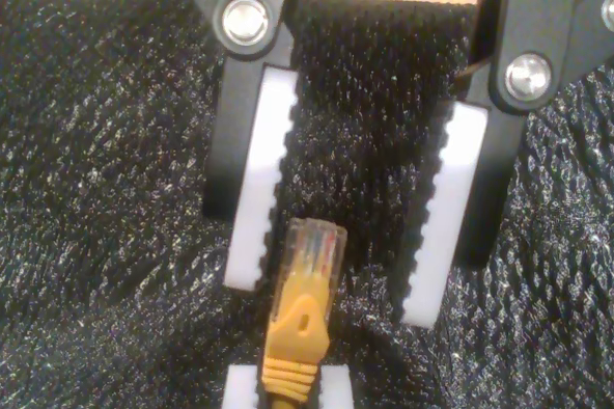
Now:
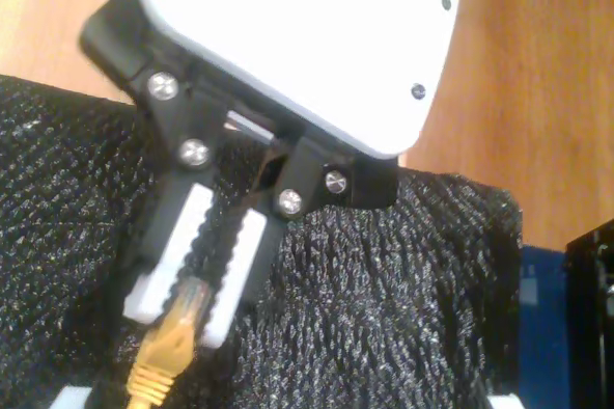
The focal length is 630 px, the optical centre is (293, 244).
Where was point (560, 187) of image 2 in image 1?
out of view
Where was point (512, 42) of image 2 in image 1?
out of view
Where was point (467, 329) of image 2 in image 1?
out of view
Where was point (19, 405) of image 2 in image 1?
[135, 378]
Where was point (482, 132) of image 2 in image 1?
out of view
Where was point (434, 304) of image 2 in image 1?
out of view
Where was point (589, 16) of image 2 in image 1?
out of view
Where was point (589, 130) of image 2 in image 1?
out of view
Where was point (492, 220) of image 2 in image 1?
out of view
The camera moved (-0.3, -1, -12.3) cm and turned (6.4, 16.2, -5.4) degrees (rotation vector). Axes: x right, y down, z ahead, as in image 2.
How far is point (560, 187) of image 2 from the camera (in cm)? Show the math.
In image 1: out of view, so can't triangulate
Depth ≈ 162.9 cm
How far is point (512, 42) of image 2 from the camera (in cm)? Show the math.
In image 1: out of view, so can't triangulate
Depth ≈ 173.4 cm
